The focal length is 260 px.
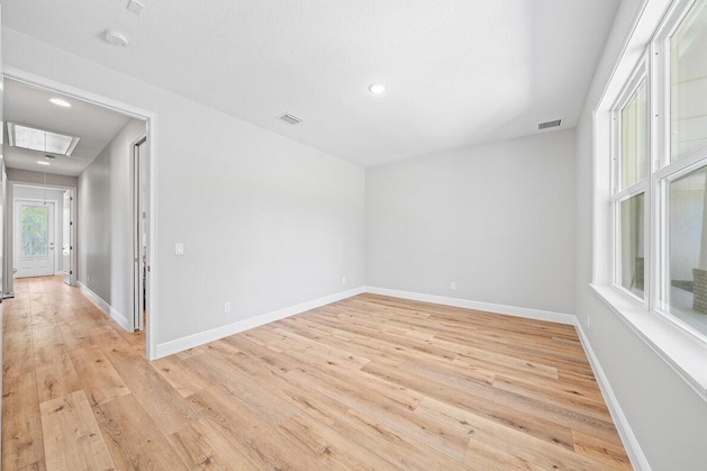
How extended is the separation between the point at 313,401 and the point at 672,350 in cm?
195

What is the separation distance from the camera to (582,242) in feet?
9.76

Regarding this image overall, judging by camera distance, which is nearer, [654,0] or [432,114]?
[654,0]

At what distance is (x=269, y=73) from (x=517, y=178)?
142 inches

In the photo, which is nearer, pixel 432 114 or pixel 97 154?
pixel 432 114

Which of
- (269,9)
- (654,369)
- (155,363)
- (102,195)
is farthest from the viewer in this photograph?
(102,195)

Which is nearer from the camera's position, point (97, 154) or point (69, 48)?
point (69, 48)

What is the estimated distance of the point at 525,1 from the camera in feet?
5.35

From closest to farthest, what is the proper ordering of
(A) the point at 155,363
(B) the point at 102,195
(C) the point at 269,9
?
(C) the point at 269,9 < (A) the point at 155,363 < (B) the point at 102,195

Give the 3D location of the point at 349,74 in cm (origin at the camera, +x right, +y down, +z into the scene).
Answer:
(-4, -146, 239)

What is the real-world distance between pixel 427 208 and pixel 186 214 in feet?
12.2

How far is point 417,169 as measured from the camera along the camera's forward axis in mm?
4899

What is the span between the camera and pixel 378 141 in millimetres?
4097

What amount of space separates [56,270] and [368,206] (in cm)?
956

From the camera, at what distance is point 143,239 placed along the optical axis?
11.8ft

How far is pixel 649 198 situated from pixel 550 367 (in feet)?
5.45

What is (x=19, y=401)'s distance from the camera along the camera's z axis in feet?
6.20

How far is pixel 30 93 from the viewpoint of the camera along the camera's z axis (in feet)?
8.82

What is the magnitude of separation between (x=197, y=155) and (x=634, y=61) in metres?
3.76

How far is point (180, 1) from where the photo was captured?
1650 mm

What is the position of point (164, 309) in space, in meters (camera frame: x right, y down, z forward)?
(-1.89, 0.74, 2.65)

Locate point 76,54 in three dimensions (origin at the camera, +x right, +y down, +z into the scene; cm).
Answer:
(-223, -146, 213)

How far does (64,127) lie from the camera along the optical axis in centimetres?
352
